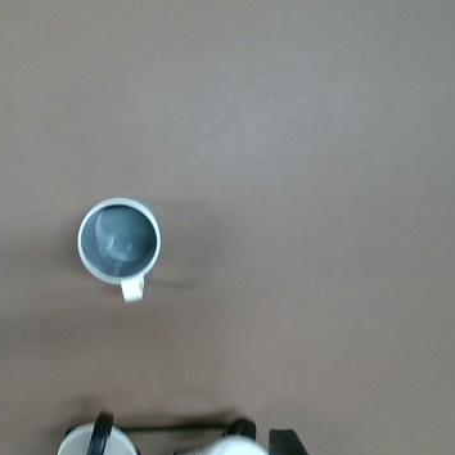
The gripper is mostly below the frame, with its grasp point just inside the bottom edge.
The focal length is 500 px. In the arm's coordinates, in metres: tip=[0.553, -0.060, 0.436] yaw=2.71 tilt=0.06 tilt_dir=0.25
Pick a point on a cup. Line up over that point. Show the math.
Cup: at (120, 237)
Going straight down, the gripper lands at: (161, 253)
Gap right in the image ≈ -0.048 m
Gap up in the image ≈ 0.020 m
Image right, in the arm's axes = (cos(yaw), sin(yaw)) = (cos(2.71), sin(2.71)) = (-0.908, 0.418)
Image up, in the arm's axes = (-sin(yaw), cos(yaw)) = (-0.418, -0.908)
Move = gap right * image right + gap up * image up = -0.048 * (-0.908, 0.418) + 0.020 * (-0.418, -0.908) = (0.035, -0.038) m
Goal = tip + move = (0.553, -0.060) + (0.035, -0.038) = (0.588, -0.098) m
Length of the move = sqrt(0.035^2 + (-0.038)^2) = 0.052 m
Lined up before moving (within 0.02 m)? 0.052 >= 0.02, so no
